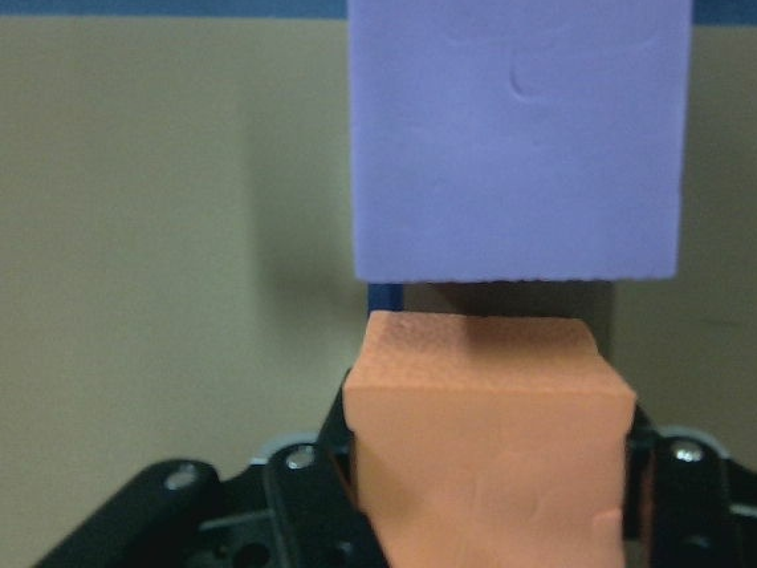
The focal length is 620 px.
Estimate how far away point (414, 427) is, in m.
0.12
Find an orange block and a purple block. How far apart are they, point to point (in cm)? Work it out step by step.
Orange block: at (491, 422), depth ≈ 11.7 cm
Purple block: at (520, 60), depth ≈ 10.5 cm
Difference in the image plane ≈ 6.5 cm
Depth difference = 11.7 - 10.5 = 1.2 cm
Total distance = sqrt(difference in the image plane^2 + depth difference^2) = sqrt(6.5^2 + 1.2^2) = 6.6 cm
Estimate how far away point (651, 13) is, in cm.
10.3
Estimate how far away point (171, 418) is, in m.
0.18
